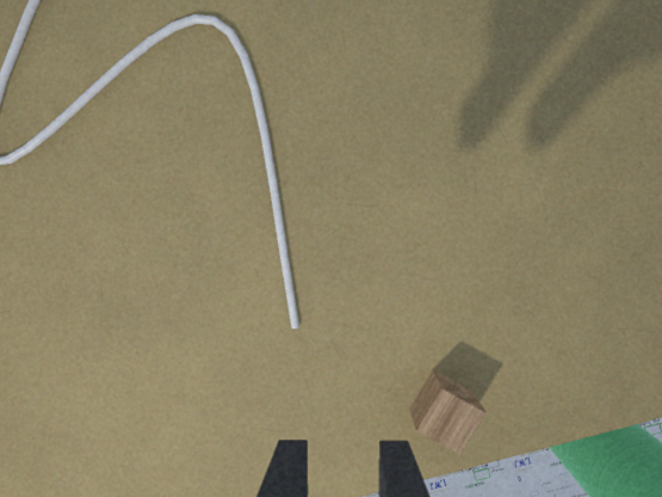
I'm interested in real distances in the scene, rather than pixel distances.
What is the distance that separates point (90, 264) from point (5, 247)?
0.053m

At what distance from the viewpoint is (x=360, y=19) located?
0.274 metres

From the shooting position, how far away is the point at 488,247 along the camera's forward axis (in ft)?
0.944

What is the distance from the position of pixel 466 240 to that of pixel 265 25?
17.4cm

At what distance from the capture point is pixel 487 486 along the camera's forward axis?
116.3 centimetres

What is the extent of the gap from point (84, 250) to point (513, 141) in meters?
0.268

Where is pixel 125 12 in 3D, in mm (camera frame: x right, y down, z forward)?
(-120, -137, 276)

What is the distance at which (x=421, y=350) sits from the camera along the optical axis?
29.6 centimetres

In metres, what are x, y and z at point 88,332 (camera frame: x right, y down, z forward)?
(-0.151, 0.053, 0.298)

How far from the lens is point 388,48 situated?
0.904ft

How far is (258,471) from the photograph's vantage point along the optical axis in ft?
1.006

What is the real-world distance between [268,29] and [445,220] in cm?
15.3

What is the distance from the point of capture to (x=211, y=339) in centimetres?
29.7

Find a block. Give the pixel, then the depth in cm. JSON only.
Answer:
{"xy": [446, 412], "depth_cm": 27.0}

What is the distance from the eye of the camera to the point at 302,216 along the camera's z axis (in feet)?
0.944
